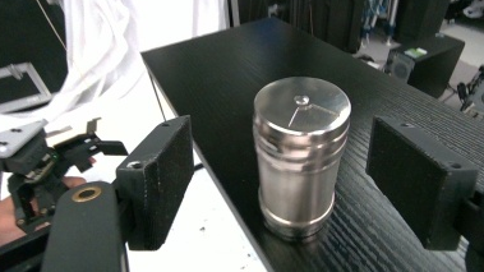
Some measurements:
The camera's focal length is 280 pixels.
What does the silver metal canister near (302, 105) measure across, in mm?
35mm
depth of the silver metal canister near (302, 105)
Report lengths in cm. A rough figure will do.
12cm
